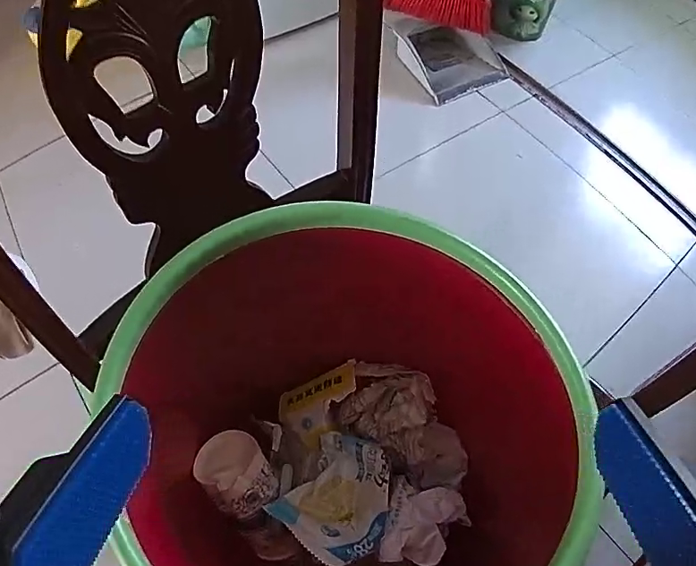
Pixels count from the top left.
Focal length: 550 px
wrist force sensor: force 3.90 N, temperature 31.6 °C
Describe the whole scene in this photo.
A round bin with a red inside and a green rim sits on a light tiled floor, holding crumpled paper, a paper cup and empty packaging. Two blue gripper fingers reach in from the left and right edges. Dark carved wooden furniture stands behind the bin, and a dustpan and red broom bristles are near the top.
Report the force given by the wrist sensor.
3.90 N
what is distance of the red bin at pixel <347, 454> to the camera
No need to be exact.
It's 0.36 m away.
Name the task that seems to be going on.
Probably throwing away trash
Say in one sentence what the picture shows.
The picture shows a gripper with blue fingers held over a trash bin containing a paper cup, wrappers and crumpled paper.
